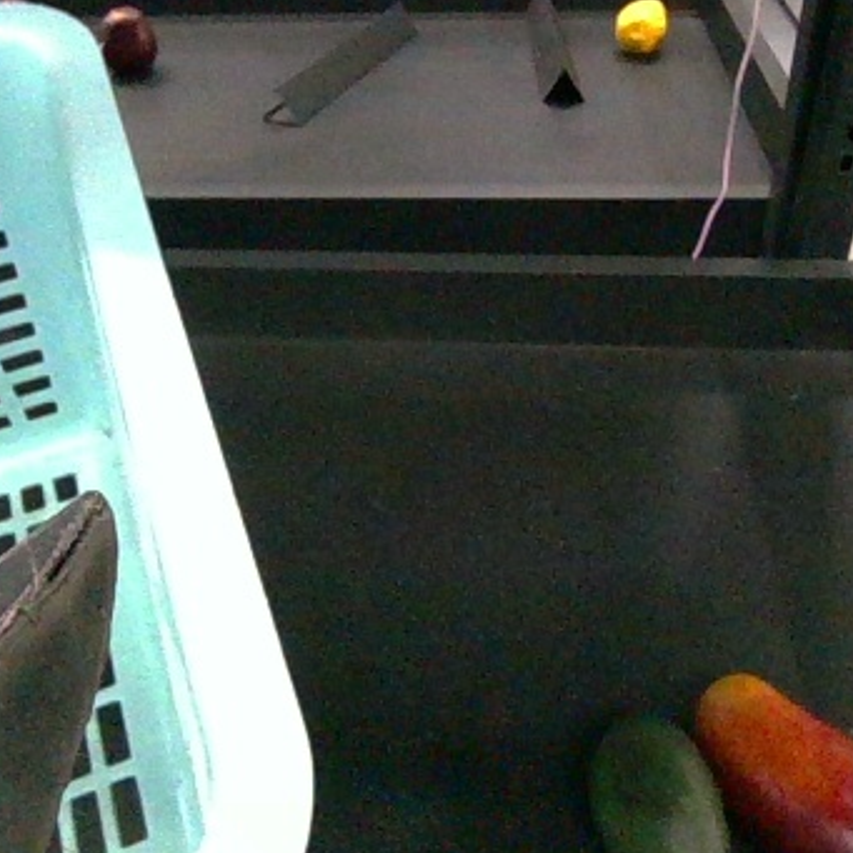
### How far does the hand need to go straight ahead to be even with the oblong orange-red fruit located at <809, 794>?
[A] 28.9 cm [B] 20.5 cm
[B]

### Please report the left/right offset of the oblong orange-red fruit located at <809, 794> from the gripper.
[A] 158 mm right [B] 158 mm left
[A]

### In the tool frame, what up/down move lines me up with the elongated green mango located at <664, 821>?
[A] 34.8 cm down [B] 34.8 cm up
[A]

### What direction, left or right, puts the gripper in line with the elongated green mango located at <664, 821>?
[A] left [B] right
[B]

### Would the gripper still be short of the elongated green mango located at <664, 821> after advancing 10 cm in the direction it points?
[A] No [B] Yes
[B]

